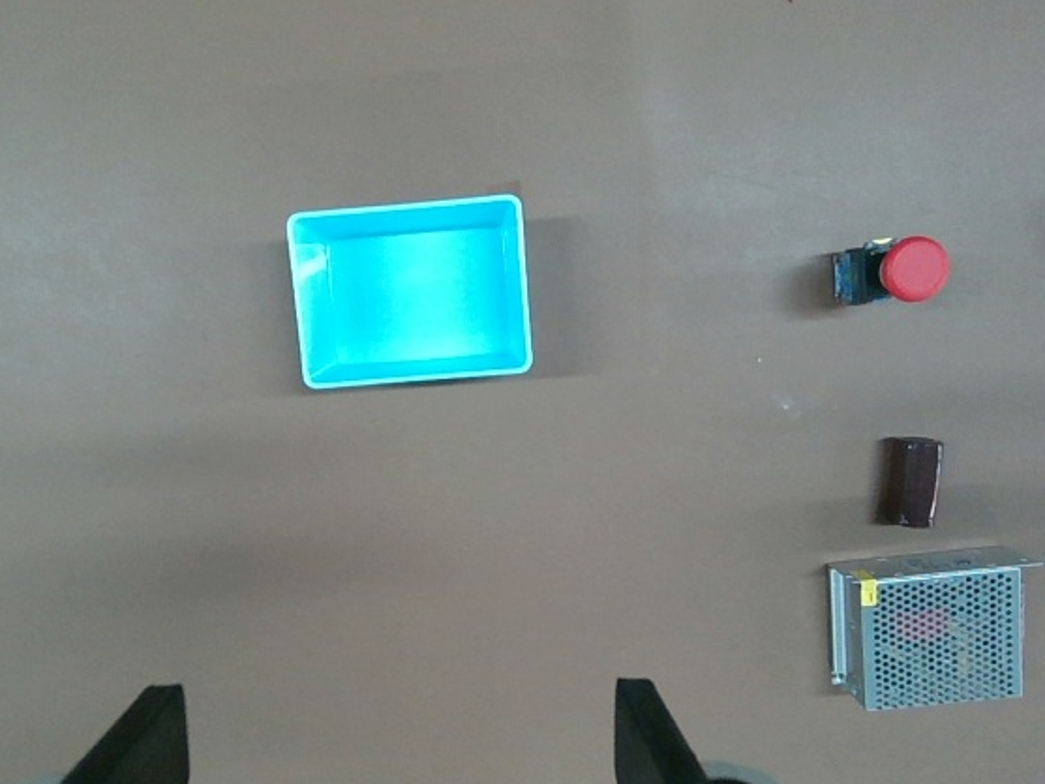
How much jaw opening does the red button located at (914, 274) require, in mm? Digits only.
39
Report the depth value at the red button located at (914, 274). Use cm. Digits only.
43.1
